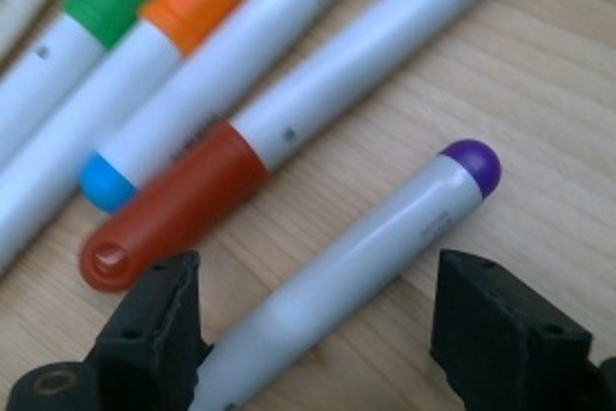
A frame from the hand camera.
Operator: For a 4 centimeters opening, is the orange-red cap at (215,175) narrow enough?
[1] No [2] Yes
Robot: 2
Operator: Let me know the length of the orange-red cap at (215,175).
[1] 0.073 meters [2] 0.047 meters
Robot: 2
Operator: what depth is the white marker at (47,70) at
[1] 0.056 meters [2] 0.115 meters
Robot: 2
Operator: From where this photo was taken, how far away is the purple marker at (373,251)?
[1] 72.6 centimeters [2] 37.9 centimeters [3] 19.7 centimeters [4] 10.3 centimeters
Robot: 4
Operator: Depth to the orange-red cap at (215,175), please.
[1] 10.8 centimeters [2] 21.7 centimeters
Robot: 1
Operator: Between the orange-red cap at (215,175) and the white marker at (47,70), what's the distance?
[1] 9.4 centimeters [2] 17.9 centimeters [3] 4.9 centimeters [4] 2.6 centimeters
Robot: 3
